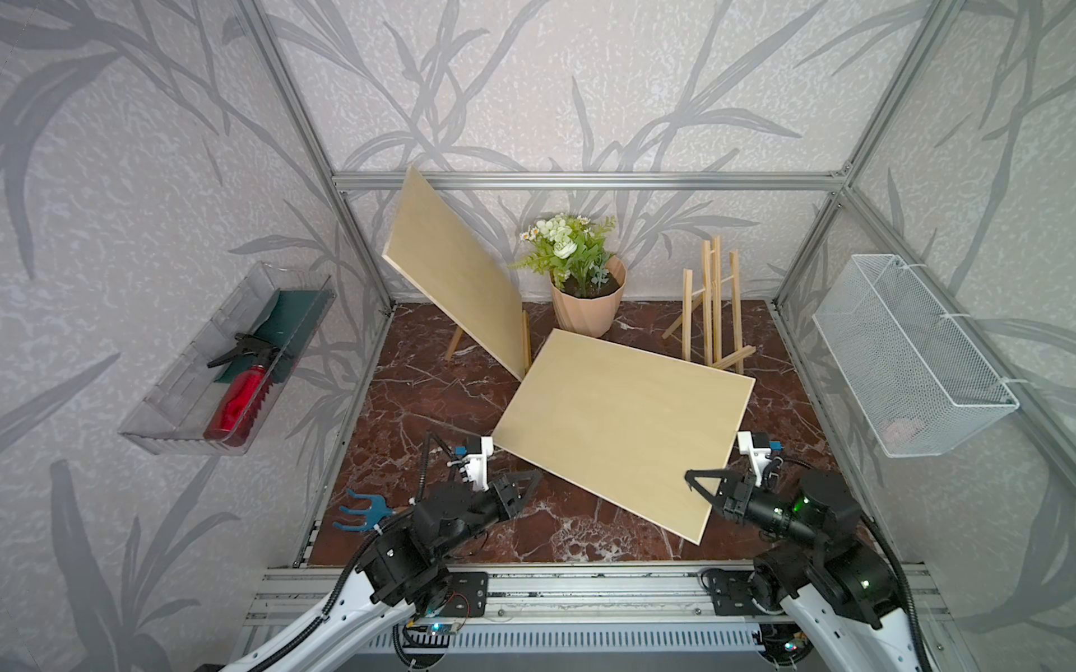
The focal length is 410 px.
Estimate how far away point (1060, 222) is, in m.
0.57
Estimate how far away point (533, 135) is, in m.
0.90
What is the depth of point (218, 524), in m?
0.68
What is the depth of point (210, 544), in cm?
66.7
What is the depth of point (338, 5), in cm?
72.5
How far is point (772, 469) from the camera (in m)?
0.64
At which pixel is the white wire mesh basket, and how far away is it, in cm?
(935, 391), 61.6 cm
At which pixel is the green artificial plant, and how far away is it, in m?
(575, 250), 0.932 m
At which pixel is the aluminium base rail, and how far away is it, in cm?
(534, 619), 73.3 cm
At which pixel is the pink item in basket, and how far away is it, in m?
(896, 432), 0.727 m
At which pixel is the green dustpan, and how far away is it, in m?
(284, 330), 0.726 m
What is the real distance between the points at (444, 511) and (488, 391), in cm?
48.5
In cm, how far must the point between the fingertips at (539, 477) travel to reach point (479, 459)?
11.7
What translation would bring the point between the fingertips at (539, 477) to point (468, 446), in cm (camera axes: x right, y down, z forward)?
-11.7, -6.8, -4.7
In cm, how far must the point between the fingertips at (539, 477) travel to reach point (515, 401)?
20.7
